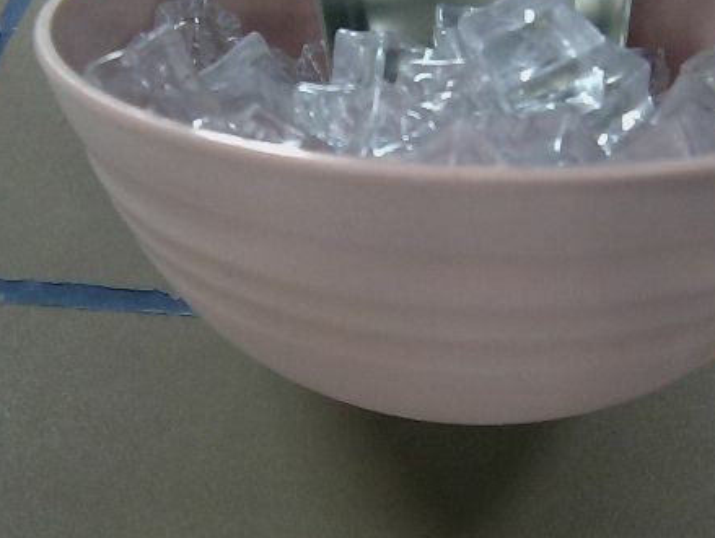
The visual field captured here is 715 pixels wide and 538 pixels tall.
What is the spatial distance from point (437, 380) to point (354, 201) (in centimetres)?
4.2

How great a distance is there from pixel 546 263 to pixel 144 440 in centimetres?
15.9

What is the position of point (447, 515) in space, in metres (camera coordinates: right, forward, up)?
(0.026, 0.215, -0.070)

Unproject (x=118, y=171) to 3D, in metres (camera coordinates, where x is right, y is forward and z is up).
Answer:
(-0.041, 0.132, 0.017)

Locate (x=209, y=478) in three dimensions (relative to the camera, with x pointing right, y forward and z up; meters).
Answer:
(-0.043, 0.223, -0.061)

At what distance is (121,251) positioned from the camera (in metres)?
0.269

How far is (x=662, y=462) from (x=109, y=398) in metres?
0.169

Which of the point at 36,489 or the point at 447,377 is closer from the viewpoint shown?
the point at 447,377

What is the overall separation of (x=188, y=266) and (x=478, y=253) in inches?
2.15

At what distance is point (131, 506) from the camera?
218 millimetres

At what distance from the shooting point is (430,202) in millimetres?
104

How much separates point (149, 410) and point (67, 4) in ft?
0.397

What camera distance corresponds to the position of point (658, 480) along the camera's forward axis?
220mm

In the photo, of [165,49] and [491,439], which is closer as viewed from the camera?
[165,49]

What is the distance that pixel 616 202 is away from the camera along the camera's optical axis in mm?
103

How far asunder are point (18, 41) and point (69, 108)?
0.230 m

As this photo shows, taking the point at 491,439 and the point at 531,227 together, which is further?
the point at 491,439

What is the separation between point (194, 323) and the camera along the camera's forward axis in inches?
9.94

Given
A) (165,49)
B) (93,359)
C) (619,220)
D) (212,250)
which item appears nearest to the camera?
(619,220)

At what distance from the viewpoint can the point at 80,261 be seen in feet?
0.875

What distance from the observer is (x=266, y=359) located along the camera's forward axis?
0.491 feet

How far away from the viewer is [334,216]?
109 millimetres

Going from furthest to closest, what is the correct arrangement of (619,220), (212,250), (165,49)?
(165,49)
(212,250)
(619,220)
